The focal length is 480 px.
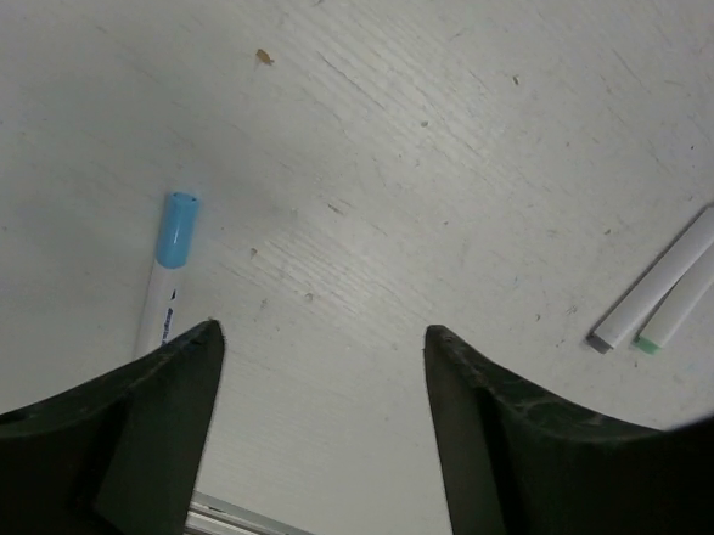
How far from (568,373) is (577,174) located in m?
0.12

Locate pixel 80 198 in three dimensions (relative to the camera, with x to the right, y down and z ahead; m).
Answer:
(-0.112, -0.028, 0.190)

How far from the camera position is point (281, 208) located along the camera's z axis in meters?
0.21

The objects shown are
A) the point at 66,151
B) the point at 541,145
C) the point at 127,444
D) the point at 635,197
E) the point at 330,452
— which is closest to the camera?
the point at 127,444

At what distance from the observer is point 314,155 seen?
0.664 feet

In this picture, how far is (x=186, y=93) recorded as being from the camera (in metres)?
0.18

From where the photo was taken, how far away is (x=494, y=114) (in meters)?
0.21

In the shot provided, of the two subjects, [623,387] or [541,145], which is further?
[623,387]

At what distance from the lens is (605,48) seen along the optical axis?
8.27 inches

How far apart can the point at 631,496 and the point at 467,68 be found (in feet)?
0.61

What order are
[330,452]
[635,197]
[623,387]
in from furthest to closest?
[623,387] > [330,452] > [635,197]

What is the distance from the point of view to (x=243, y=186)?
0.20m

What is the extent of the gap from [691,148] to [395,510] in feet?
0.85

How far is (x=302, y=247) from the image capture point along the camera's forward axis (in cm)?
21.7

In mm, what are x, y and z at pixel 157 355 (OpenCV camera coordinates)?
(-47, 21, 111)

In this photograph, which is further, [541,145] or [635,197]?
[635,197]

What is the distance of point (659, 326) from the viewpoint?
0.27 meters

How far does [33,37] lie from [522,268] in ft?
0.75

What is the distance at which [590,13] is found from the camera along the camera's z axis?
0.667ft

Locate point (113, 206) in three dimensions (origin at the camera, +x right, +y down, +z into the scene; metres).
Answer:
(-0.101, -0.025, 0.193)

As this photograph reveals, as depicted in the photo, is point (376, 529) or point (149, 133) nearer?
point (149, 133)

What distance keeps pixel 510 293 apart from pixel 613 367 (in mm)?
93

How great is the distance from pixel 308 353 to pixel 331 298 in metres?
0.03
